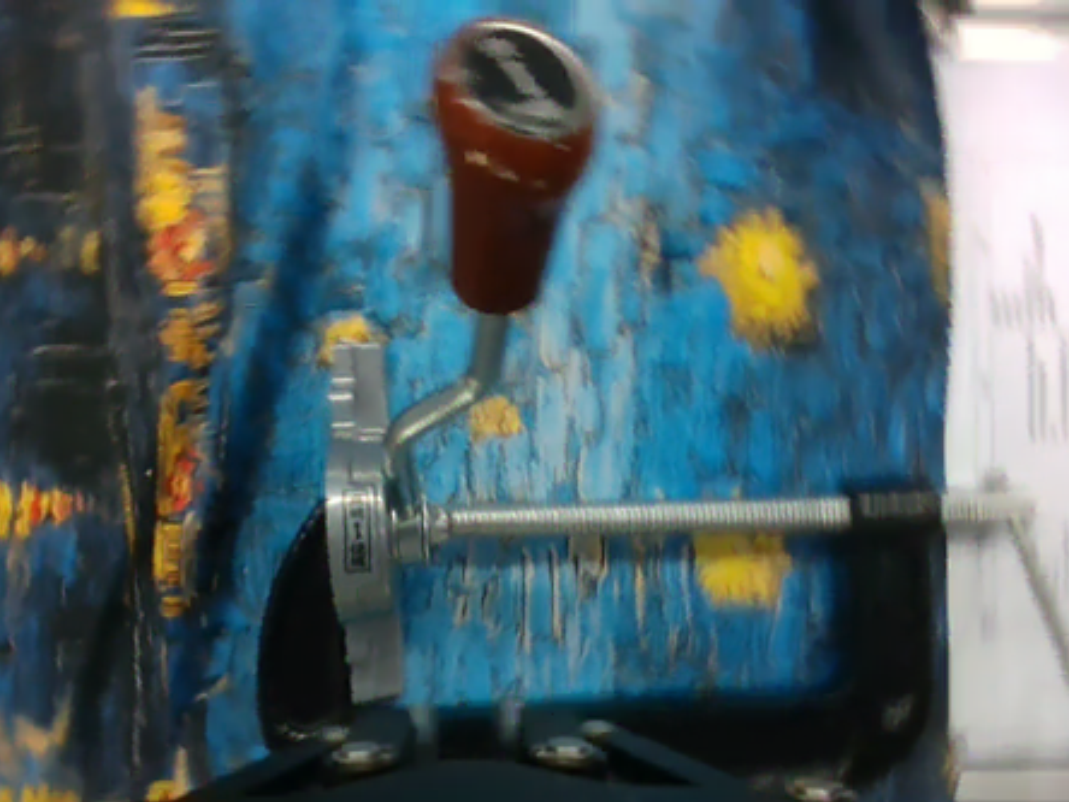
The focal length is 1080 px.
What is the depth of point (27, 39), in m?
0.47
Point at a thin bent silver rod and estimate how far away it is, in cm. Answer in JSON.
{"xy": [427, 415], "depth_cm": 37.1}
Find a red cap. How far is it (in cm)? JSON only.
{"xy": [514, 148], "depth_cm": 26.3}
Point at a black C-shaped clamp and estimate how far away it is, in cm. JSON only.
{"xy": [309, 651], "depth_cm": 46.9}
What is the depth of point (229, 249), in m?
0.47
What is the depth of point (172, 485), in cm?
46.5
